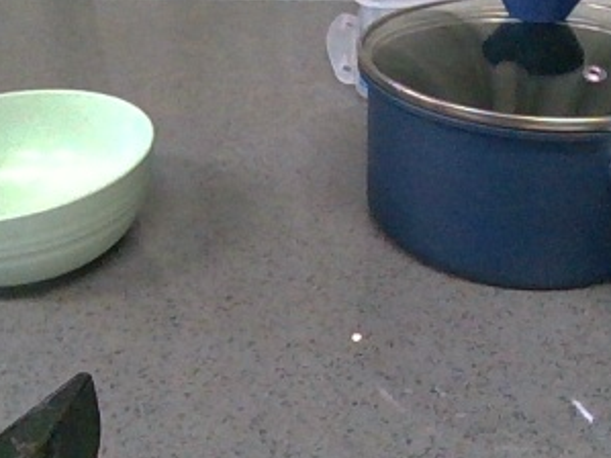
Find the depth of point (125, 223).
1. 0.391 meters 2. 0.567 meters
1.
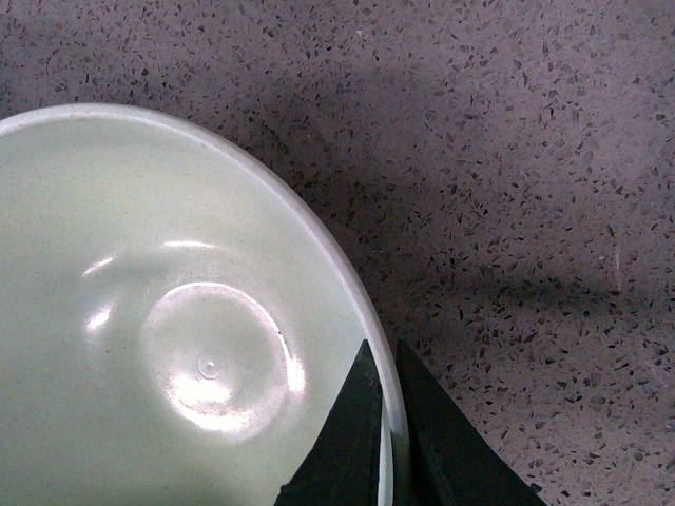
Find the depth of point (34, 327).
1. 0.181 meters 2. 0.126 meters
2.
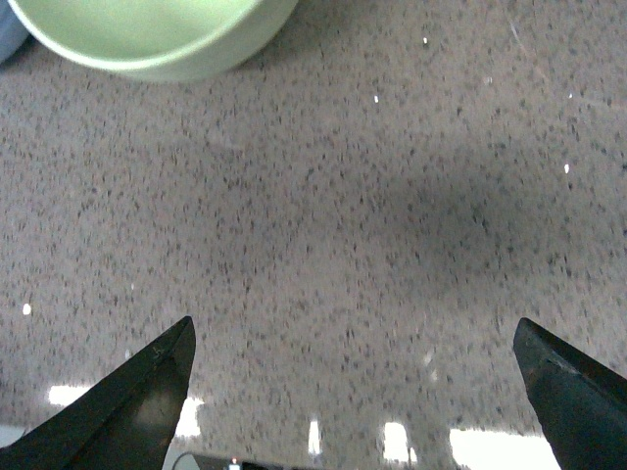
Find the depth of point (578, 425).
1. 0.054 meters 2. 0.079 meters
2.
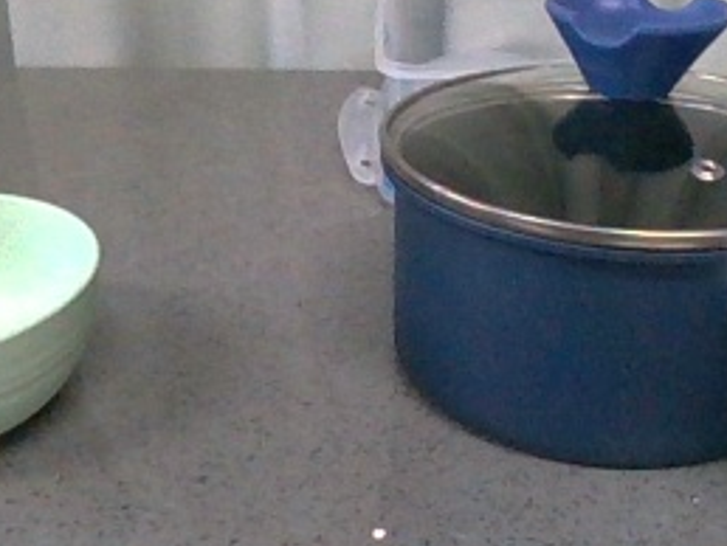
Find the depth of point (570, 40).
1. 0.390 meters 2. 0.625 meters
1.
